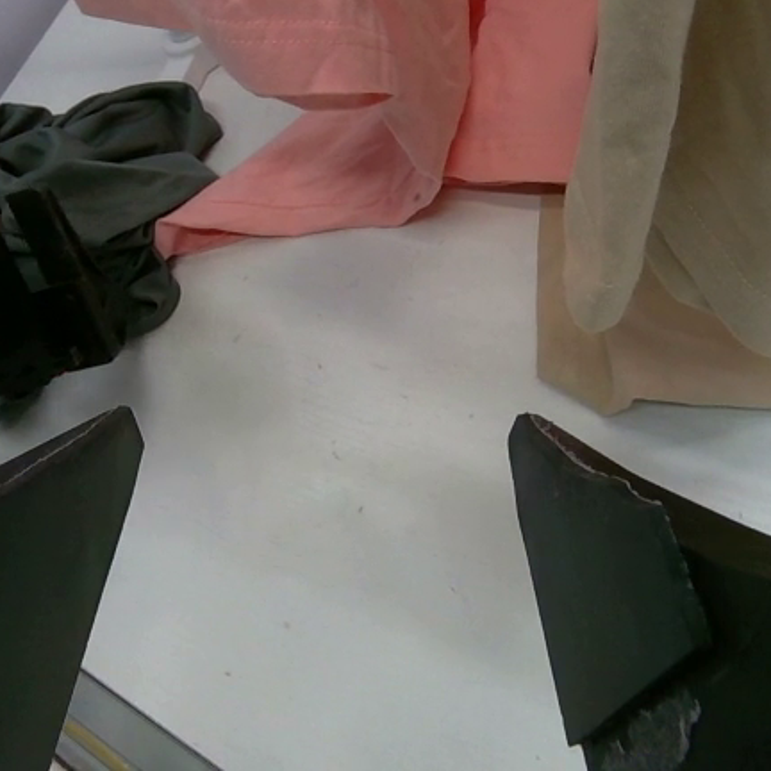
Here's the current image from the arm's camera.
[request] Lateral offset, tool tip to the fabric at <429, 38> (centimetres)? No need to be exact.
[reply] Roughly 4 cm right.
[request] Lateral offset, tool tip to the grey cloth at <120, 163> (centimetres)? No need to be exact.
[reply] Roughly 16 cm left.
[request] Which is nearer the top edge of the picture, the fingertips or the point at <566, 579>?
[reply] The fingertips are closer to the top edge than the point at <566, 579>.
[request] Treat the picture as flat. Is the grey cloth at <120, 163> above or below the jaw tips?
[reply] The grey cloth at <120, 163> appears above the jaw tips in the picture.
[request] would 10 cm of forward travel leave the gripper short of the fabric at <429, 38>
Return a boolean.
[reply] true
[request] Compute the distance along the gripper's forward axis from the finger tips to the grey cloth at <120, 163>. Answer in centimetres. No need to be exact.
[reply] About 34 cm along the axis.
